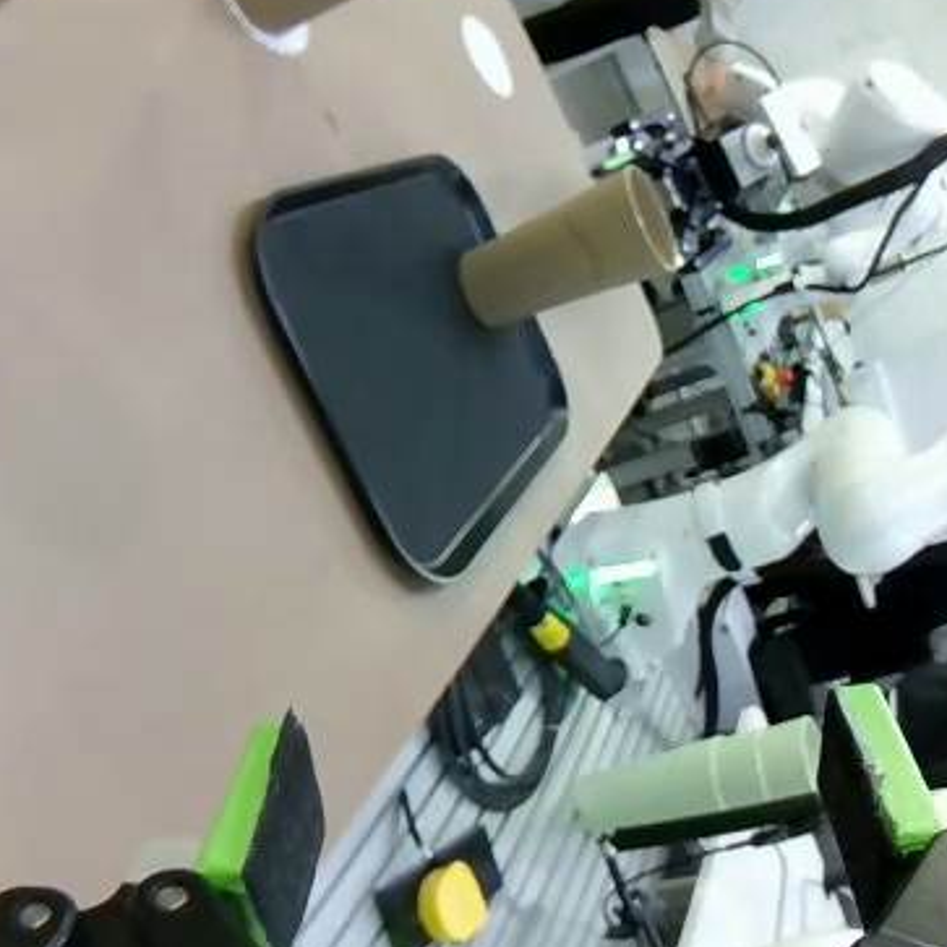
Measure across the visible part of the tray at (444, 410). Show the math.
Real size ≈ 26.0 cm
Edge pixels: (338, 181), (497, 525)
Apparent size = √((497 - 338)² + (525 - 181)²) = 379 px
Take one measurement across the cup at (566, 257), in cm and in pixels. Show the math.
Real size ≈ 6.7 cm
Edge pixels: (551, 210), (579, 295)
Apparent size = √((579 - 551)² + (295 - 210)²) = 89 px
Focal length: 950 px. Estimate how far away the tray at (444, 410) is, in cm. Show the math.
Depth = focal length · real size / apparent size = 950 · 26.0 / 379 = 65.2 cm
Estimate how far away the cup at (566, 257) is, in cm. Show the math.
Depth = focal length · real size / apparent size = 950 · 6.7 / 89 = 71.5 cm
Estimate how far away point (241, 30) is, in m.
0.59
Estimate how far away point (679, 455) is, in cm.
309.3
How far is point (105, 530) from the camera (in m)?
0.38
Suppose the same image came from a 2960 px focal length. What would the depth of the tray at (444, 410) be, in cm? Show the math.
Depth = focal length · real size / apparent size = 2960 · 26.0 / 379 = 203.1 cm
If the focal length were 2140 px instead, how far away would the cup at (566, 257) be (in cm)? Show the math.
Depth = focal length · real size / apparent size = 2140 · 6.7 / 89 = 161.1 cm
